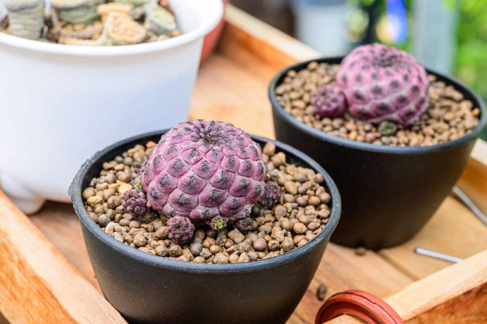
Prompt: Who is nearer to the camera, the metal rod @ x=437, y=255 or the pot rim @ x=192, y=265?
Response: The pot rim.

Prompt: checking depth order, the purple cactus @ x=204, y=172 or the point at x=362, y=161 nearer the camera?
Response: The purple cactus @ x=204, y=172.

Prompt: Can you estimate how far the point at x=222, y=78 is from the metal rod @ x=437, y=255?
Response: ~0.201 m.

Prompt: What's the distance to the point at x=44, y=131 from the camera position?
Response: ~0.380 m.

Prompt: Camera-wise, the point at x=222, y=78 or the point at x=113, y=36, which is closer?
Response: The point at x=113, y=36.

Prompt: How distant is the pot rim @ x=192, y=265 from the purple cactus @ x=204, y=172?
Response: ~0.037 m.

